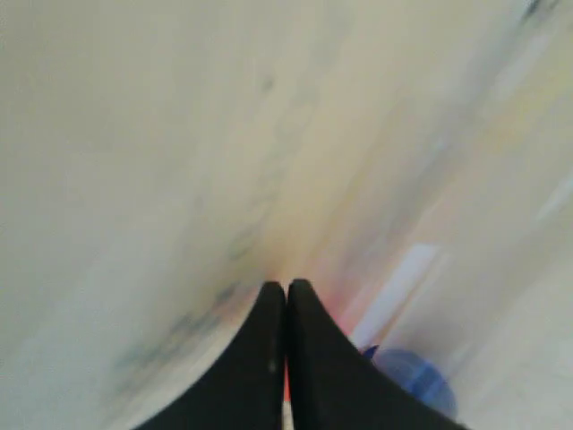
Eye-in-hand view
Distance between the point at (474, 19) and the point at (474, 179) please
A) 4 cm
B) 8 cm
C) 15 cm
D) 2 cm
A
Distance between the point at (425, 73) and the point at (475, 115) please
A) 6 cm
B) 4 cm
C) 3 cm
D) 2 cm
D
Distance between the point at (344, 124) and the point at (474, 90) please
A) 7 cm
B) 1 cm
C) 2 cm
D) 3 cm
D
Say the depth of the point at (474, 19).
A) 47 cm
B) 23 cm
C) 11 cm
C
